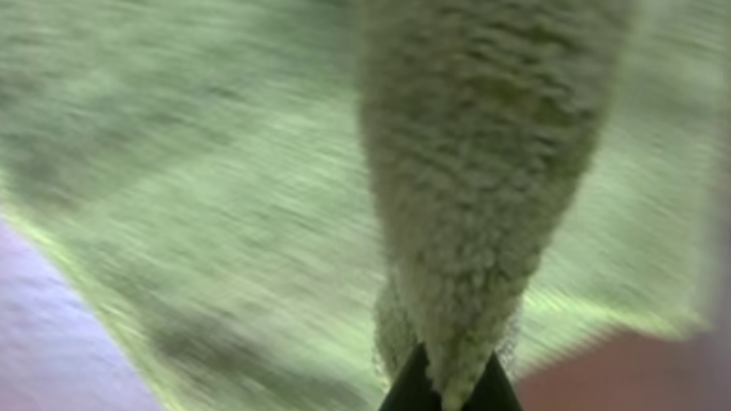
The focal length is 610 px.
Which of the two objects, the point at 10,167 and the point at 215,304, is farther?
the point at 215,304

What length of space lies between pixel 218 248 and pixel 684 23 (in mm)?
118

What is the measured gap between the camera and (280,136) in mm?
138

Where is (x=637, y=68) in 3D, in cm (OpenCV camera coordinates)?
(6.0, -3.0, 12.6)

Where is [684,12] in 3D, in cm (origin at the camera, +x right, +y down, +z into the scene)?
(6.9, -4.2, 12.2)

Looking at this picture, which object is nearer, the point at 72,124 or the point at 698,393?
the point at 72,124

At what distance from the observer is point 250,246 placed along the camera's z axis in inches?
5.90

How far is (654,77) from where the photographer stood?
0.418 ft

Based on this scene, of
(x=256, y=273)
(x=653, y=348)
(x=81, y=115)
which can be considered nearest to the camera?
(x=81, y=115)

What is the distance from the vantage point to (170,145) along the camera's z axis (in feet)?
0.446

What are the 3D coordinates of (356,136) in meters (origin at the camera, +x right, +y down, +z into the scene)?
(-0.002, -0.015, 0.132)

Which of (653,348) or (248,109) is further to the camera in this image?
(653,348)

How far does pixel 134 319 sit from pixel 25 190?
0.039 metres

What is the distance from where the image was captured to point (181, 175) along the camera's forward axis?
13.9 centimetres

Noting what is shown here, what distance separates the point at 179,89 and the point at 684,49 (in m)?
0.109

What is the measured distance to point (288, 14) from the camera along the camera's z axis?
12.5 cm

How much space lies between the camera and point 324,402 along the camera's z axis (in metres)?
0.176

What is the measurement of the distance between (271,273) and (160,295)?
0.026 metres

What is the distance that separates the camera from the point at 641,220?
14.3 cm

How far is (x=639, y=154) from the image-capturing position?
0.443 ft

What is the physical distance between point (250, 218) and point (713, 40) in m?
0.113

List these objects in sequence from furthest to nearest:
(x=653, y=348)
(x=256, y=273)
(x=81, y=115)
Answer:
(x=653, y=348), (x=256, y=273), (x=81, y=115)

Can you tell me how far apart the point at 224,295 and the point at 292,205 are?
29mm
